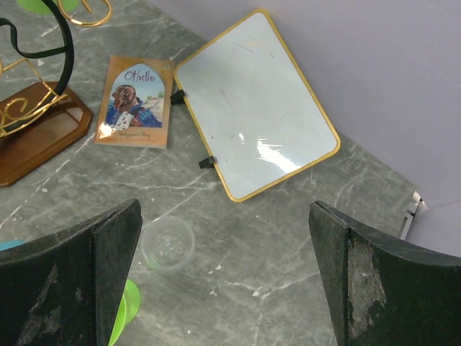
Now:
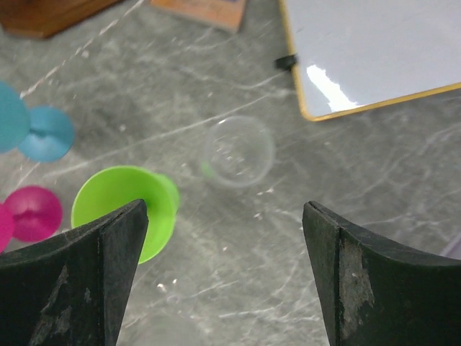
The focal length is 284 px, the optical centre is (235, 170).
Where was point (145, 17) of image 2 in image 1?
[91, 153]
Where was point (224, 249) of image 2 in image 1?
[188, 332]
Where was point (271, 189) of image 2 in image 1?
[220, 266]
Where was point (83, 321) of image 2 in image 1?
on the gripper
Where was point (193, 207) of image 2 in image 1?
[153, 299]
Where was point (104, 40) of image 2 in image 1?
[59, 176]
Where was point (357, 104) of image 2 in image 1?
[267, 182]
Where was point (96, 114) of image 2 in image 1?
hidden
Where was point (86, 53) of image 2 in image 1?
[45, 189]
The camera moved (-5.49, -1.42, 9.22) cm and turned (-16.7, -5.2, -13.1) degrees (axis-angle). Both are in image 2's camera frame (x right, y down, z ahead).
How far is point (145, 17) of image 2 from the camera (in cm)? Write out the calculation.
Same point in image 1: (91, 153)
Lens distortion: small
With the camera's turn undone = (91, 153) rotated by (16.7, 5.2, 13.1) degrees = (130, 38)
Disparity in y = 38 - 17 = 21 px
Pixels from centre = 38 - 170 = -132 px
Depth = (focal length * move down - pixels from centre * move ahead) / disparity = (284 * (-1.42) - (-132) * 9.22) / 21 = (-403.28 - (-1217.04)) / 21 = 813.76 / 21 = 38.8 cm
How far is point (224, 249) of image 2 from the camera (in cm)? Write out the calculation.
Same point in image 1: (188, 332)
Lens distortion: small
With the camera's turn undone = (188, 332) rotated by (16.7, 5.2, 13.1) degrees = (195, 225)
Disparity in x = 195 - 224 = -29 px
Pixels from centre = 195 - 235 = -40 px
Depth = (focal length * move right - pixels from centre * move ahead) / disparity = (284 * (-5.49) - (-40) * 9.22) / (-29) = (-1559.16 - (-368.8)) / (-29) = -1190.36 / (-29) = 41.0 cm
